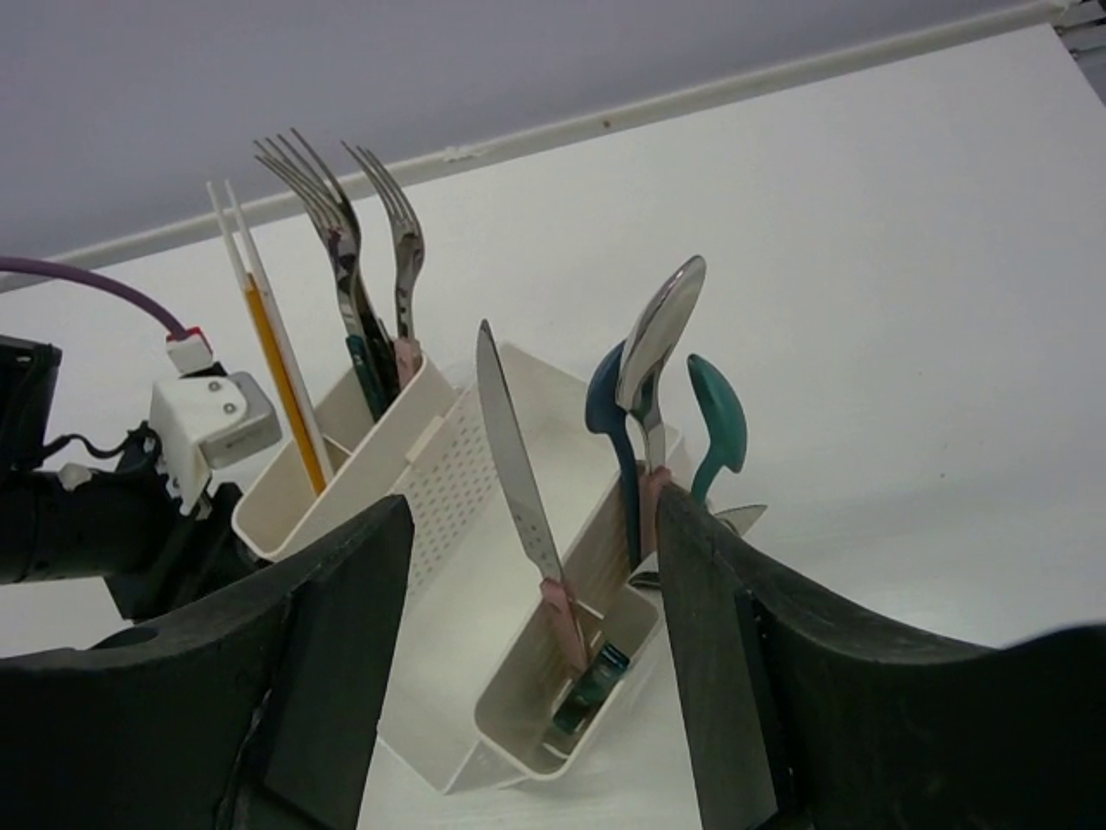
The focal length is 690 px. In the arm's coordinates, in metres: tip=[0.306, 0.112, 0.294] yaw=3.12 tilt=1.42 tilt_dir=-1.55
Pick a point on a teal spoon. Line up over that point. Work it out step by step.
Teal spoon: at (719, 405)
Going straight down, the gripper lands at: (645, 650)
Gap right in the image ≈ 0.043 m
Gap up in the image ≈ 0.058 m
Image right, in the arm's axes = (cos(yaw), sin(yaw)) = (cos(3.12), sin(3.12)) = (-1.000, 0.022)
Image up, in the arm's axes = (-sin(yaw), cos(yaw)) = (-0.022, -1.000)
Move = gap right · image right + gap up · image up = 0.043 · (-1.000, 0.022) + 0.058 · (-0.022, -1.000) = (-0.044, -0.057) m
New position = tip + move = (0.306, 0.112) + (-0.044, -0.057) = (0.262, 0.055) m
Length of the move = √((-0.044)² + (-0.057)²) = 0.072 m
Lined up before moving (within 0.02 m)? 0.072 ≥ 0.02, so no
